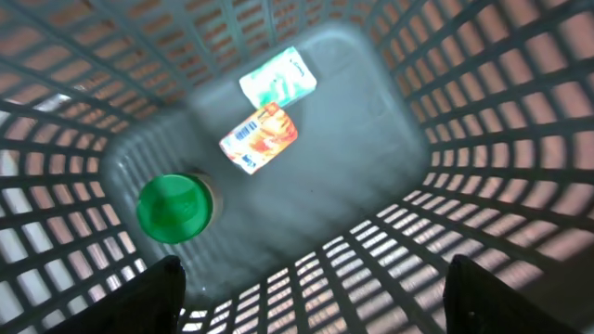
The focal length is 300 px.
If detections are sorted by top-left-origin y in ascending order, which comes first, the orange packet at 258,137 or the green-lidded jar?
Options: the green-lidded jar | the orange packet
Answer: the orange packet
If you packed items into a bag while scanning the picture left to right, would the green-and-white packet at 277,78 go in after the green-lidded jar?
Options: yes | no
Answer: yes
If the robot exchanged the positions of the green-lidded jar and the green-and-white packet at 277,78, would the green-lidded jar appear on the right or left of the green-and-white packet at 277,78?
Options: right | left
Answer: right
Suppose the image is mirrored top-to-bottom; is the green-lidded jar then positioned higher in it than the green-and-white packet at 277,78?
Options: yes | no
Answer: yes
